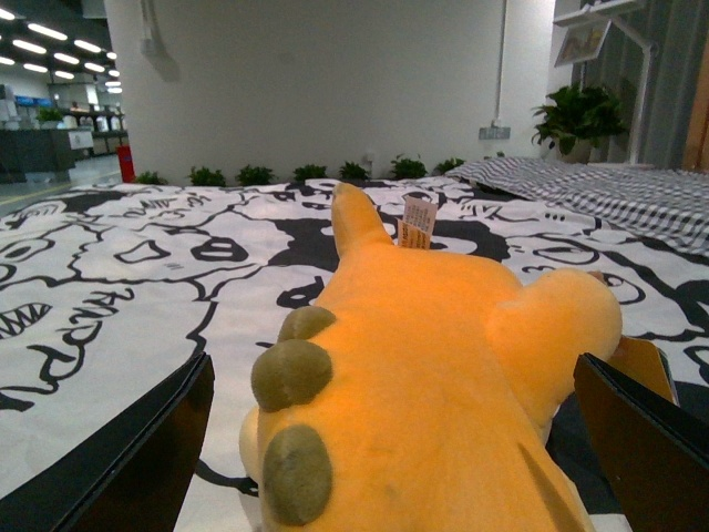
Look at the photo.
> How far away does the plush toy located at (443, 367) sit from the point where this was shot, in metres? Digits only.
0.144
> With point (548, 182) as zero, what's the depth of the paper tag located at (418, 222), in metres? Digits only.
-0.796
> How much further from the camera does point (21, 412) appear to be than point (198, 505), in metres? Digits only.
0.078
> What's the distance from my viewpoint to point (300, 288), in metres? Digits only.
0.494
